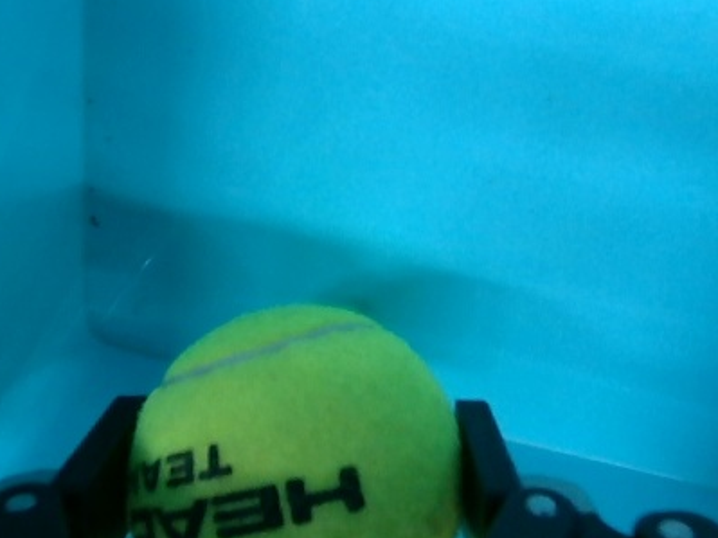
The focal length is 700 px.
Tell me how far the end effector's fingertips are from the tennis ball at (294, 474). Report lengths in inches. 1.9 inches
